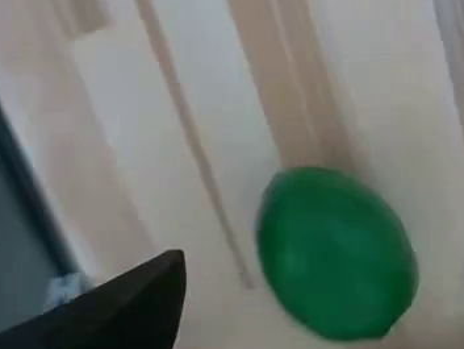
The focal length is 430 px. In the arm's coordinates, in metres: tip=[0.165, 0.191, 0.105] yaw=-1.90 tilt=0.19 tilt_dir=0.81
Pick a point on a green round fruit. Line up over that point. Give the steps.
Green round fruit: at (337, 254)
Where the gripper would land: (344, 184)
Error right in the image ≈ -0.001 m
Error up in the image ≈ -0.026 m
Image right, in the arm's axes = (cos(yaw), sin(yaw)) = (cos(-1.90), sin(-1.90)) = (-0.323, -0.946)
Image up, in the arm's axes = (-sin(yaw), cos(yaw)) = (0.946, -0.323)
Move = error right * image right + error up * image up = -0.001 * (-0.323, -0.946) + (-0.026) * (0.946, -0.323) = (-0.024, 0.009) m
Target = tip + move = (0.165, 0.191) + (-0.024, 0.009) = (0.141, 0.200) m
Distance to move = sqrt((-0.024)^2 + 0.009^2) = 0.026 m
Lined up to begin with (within 0.02 m)? 0.026 >= 0.02, so no
